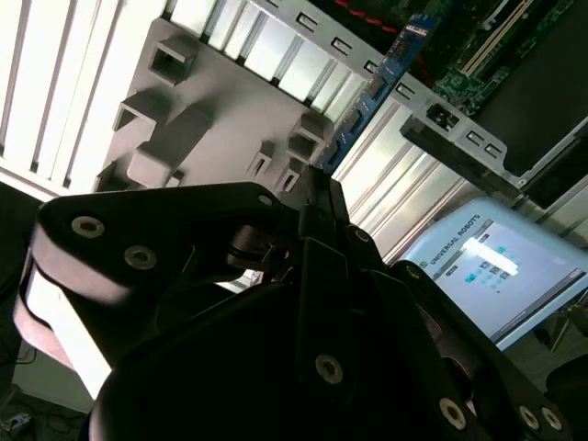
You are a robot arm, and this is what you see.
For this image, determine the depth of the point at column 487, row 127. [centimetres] That's 33.2 centimetres.
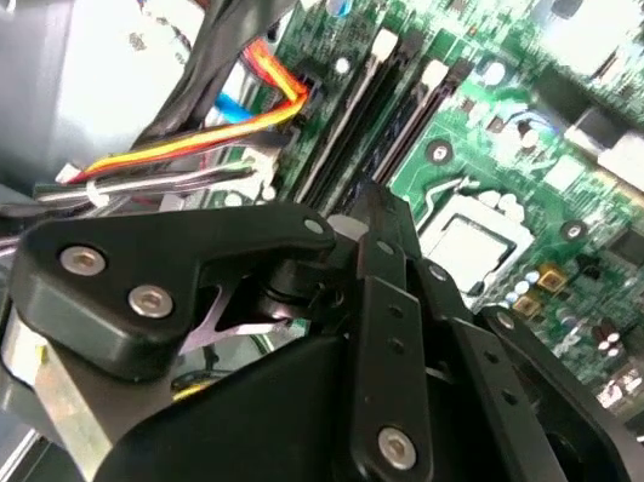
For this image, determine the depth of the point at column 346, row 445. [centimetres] That's 6.3 centimetres.
